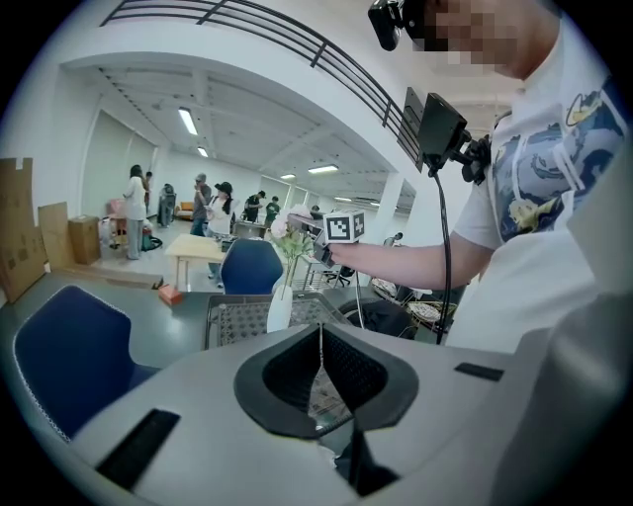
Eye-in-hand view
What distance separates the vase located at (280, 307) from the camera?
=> 0.45 meters, roughly.
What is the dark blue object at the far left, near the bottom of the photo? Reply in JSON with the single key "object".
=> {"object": "chair"}
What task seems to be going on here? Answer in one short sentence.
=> Someone seems to be arranging flowers in a vase.
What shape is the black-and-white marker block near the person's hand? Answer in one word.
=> Cube
